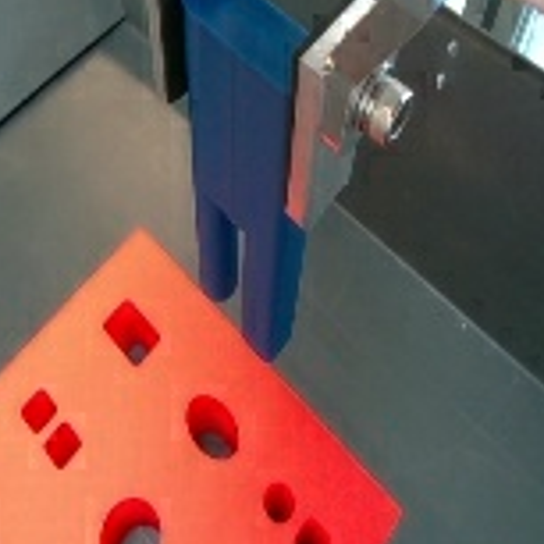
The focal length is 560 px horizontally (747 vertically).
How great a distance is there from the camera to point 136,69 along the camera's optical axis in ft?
1.810

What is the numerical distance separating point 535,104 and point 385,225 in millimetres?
151

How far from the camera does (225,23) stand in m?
0.131

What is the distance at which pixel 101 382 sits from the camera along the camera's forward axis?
35.9cm

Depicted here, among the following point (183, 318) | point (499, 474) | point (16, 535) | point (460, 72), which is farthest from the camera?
point (499, 474)

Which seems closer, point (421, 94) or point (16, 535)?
point (16, 535)

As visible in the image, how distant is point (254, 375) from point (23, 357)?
156 mm

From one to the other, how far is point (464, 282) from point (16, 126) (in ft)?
1.360

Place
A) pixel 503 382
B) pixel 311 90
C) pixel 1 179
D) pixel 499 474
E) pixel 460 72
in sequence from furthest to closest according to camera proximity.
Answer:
pixel 1 179, pixel 503 382, pixel 499 474, pixel 460 72, pixel 311 90

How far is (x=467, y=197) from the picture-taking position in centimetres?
40.1

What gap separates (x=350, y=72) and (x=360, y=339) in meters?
0.345

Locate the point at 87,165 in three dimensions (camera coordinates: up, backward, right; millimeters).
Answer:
(74, -497, -171)

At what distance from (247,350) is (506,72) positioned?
20.5 centimetres

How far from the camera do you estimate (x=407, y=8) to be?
0.357ft

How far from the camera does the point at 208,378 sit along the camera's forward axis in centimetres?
36.6

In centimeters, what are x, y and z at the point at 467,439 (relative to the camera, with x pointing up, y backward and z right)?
(-9.0, -41.6, 13.9)

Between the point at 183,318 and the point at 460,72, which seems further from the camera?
the point at 183,318

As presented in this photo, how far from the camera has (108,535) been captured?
13.10 inches

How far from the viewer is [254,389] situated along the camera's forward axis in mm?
366

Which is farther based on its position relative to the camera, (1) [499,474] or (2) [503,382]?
(2) [503,382]

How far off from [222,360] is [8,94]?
0.314m

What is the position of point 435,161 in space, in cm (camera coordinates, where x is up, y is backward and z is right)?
(5.9, -40.4, 11.5)

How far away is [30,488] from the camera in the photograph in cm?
32.8
